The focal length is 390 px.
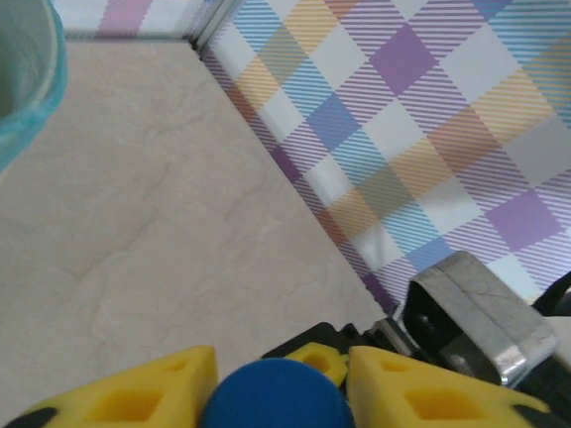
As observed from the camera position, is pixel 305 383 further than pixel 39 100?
No

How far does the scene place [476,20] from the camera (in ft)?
2.013

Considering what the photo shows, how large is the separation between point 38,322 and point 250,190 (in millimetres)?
403

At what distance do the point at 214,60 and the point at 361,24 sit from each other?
35.2cm

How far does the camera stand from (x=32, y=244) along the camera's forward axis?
0.426m

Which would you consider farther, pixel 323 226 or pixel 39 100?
pixel 323 226

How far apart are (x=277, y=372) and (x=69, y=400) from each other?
0.041 meters

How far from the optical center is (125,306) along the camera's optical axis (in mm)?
458

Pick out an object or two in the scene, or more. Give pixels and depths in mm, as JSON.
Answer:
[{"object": "round blue cap", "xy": [276, 416], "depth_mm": 80}]

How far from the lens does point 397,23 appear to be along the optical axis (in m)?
0.673

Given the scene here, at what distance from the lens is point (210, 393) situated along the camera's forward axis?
84 mm

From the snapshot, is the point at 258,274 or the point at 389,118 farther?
the point at 389,118

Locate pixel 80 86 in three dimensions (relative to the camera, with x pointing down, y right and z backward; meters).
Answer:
(-0.192, -0.308, -0.579)

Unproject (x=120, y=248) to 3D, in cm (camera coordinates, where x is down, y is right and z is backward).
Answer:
(4.4, -21.1, -49.2)

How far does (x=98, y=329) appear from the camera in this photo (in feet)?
1.400

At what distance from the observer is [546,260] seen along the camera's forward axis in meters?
0.677

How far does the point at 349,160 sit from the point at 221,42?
1.277 feet

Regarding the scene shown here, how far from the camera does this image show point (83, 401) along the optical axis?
0.064m
